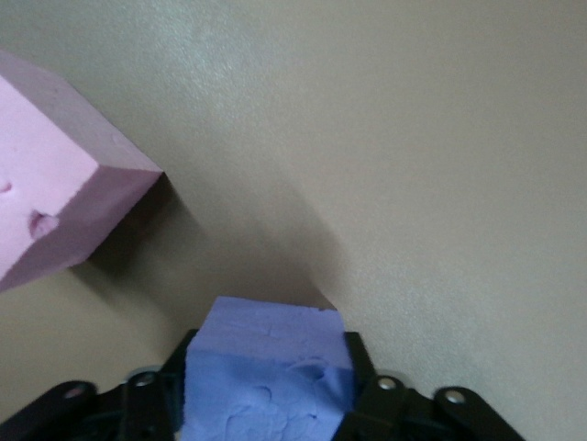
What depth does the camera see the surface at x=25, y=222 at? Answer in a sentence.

That's 11.3 centimeters.

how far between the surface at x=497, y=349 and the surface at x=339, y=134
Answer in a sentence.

It comes to 14.1 centimeters.

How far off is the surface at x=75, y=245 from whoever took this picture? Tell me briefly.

Roughly 14.7 centimeters.

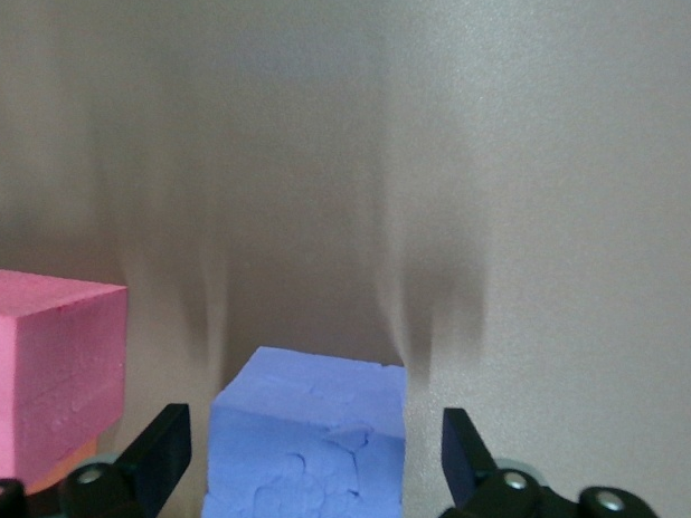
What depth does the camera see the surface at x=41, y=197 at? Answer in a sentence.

That's 18.3 centimeters.

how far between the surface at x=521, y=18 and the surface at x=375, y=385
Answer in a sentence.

It comes to 14.6 centimeters.

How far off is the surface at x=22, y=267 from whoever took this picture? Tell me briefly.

Roughly 18.7 centimeters.

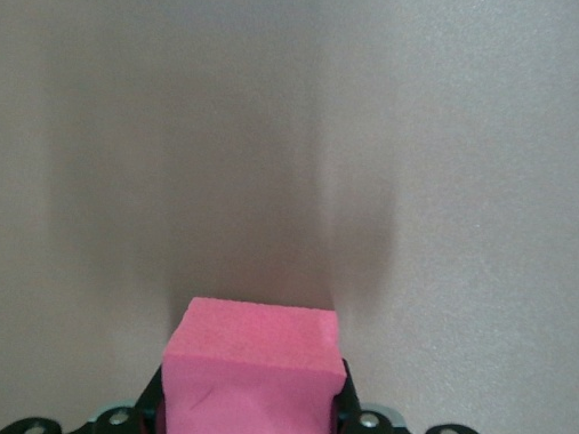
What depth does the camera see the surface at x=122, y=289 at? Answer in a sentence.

That's 19.5 centimeters.

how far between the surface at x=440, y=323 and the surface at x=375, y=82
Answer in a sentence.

It comes to 9.9 centimeters.

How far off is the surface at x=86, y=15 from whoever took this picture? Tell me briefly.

Roughly 18.5 centimeters.

